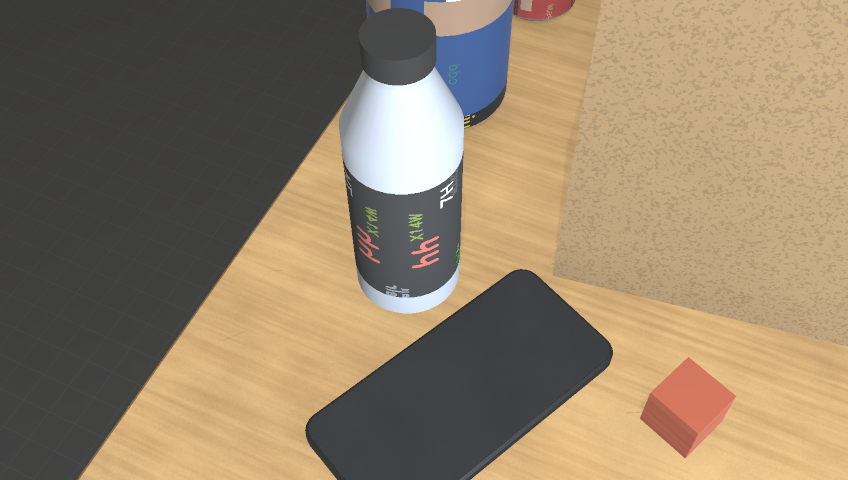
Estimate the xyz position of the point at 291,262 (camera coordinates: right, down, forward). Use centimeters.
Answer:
(-7.0, 1.2, 49.4)

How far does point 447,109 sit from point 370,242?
0.082m

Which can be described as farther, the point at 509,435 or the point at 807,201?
the point at 509,435

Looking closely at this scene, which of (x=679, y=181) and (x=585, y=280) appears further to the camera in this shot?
(x=585, y=280)

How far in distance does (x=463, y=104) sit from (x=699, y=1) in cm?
20.9

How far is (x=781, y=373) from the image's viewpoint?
1.483 ft

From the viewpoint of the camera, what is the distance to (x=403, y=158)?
380mm

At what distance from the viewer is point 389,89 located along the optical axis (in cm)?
36.5

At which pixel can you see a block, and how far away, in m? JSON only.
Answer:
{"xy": [687, 407], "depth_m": 0.413}

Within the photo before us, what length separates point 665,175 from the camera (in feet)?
1.322

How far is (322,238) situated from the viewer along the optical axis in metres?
0.503

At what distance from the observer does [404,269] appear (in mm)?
442

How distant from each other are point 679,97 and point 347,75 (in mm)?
1267

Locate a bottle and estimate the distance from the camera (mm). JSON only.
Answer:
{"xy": [403, 165], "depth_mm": 382}

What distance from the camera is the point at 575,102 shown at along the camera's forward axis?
0.560 m

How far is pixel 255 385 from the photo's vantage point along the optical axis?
45.1 cm

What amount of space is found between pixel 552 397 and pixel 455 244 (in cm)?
8.6

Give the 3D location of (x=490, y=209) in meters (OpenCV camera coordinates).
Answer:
(0.037, -0.017, 0.513)

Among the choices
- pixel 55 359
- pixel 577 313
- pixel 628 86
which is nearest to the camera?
pixel 628 86
